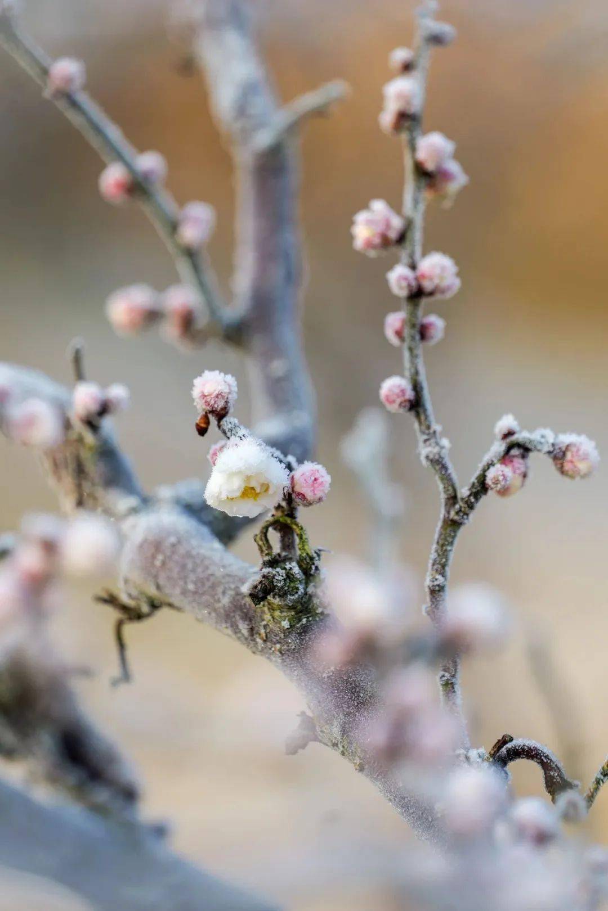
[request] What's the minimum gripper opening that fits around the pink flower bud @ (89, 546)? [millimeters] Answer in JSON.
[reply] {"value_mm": 10}
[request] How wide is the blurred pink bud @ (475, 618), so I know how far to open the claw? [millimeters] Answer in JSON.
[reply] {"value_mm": 9}
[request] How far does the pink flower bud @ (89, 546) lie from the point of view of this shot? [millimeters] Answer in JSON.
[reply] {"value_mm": 218}
